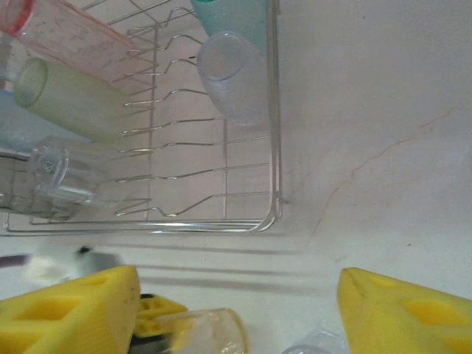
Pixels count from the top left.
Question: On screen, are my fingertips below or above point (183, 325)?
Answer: The fingertips appear above point (183, 325) in the photo.

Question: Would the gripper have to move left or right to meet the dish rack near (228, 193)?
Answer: The dish rack lies to the gripper's left.

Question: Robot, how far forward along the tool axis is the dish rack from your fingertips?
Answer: The approach-axis offset between the TCP and the dish rack is 22.9 centimetres.

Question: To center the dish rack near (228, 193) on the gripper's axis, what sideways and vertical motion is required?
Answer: The alignment correction needed for the dish rack near (228, 193) in the end effector's frame is 1.0 centimetres left and 10.0 centimetres down.

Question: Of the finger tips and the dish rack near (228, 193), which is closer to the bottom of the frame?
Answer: The finger tips are closer to the bottom edge than the dish rack near (228, 193).

